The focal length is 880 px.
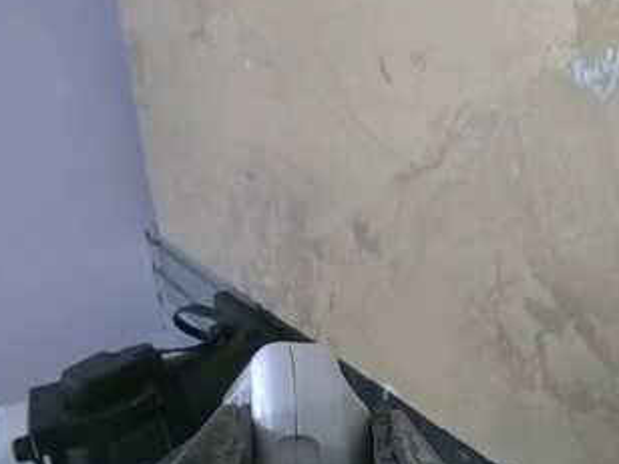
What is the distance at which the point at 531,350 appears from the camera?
0.903ft

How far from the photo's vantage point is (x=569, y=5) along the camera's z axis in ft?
0.744

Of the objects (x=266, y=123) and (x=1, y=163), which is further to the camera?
(x=1, y=163)

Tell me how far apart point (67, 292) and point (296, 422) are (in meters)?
0.662

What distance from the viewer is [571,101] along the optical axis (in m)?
0.233

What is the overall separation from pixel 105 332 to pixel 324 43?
0.480 meters

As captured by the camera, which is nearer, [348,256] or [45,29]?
[348,256]

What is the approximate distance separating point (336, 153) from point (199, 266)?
0.287m

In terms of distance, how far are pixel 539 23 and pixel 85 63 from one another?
1.812 feet

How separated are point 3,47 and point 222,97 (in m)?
0.281

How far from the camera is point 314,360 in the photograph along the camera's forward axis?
0.137 metres

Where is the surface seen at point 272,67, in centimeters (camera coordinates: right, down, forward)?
(-1.8, -7.9, 42.7)

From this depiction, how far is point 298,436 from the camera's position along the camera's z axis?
127 millimetres

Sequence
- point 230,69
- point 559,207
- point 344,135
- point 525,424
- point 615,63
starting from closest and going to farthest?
1. point 615,63
2. point 559,207
3. point 525,424
4. point 344,135
5. point 230,69

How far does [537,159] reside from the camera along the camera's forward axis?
252 millimetres

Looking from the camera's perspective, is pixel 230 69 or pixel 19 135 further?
pixel 19 135

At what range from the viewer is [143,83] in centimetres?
67.8

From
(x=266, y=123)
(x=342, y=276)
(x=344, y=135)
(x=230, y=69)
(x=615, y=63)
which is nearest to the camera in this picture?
(x=615, y=63)

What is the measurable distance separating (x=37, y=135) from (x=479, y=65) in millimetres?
531

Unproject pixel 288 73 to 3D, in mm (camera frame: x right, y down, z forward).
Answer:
(-10, -73, 410)

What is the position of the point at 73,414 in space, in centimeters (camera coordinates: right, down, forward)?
(-12.3, 9.6, 45.4)

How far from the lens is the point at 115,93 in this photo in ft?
2.428

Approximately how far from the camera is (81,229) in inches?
29.54
